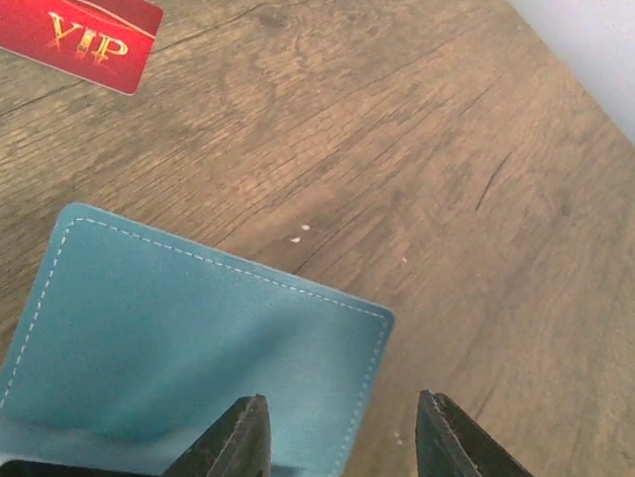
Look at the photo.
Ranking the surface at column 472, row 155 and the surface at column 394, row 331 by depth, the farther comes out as the surface at column 472, row 155.
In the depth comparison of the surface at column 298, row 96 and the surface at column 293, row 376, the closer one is the surface at column 293, row 376.
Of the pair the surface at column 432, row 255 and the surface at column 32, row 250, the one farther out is the surface at column 432, row 255.
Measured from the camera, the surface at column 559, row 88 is 14.8 inches away.
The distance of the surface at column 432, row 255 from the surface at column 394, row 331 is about 2.0 inches.
